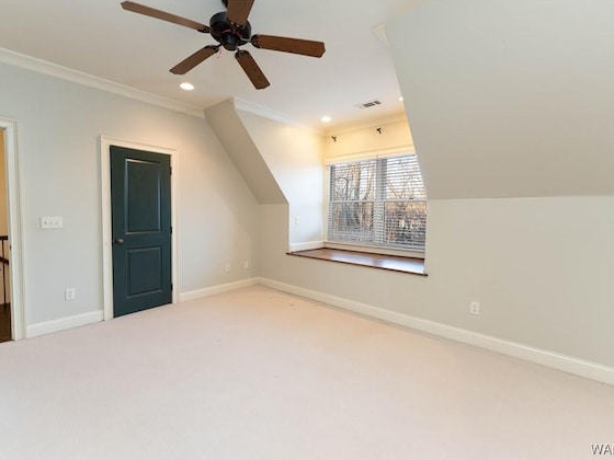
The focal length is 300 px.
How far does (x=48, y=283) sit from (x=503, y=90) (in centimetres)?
434

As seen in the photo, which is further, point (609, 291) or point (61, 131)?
point (61, 131)

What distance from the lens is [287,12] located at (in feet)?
6.87

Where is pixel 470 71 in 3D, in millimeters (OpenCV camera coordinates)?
(1152, -1122, 2193)

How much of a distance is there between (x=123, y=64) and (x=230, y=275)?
3048 millimetres

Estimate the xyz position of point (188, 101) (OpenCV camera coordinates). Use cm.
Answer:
(-154, -166, 377)

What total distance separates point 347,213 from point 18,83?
4307mm

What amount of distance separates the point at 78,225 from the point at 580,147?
14.8ft

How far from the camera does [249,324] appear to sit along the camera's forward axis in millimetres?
3316

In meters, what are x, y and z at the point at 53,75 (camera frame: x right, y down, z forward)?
(-2.53, -1.54, 2.84)

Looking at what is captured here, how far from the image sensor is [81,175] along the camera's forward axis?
310 cm

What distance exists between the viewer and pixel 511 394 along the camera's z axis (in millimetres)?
2206

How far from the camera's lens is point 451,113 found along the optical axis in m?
2.49

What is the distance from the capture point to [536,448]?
5.61 feet

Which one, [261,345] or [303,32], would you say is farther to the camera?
[261,345]

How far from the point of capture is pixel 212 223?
4378 millimetres

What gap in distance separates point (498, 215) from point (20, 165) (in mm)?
4497

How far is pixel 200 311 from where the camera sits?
145 inches

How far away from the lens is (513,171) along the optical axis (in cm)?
262

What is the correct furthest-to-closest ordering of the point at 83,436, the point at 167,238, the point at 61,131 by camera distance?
1. the point at 167,238
2. the point at 61,131
3. the point at 83,436

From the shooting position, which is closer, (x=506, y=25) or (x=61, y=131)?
(x=506, y=25)

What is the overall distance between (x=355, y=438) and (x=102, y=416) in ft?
5.05

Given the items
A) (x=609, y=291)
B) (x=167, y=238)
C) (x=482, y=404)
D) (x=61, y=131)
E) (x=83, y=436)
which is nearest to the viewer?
(x=83, y=436)
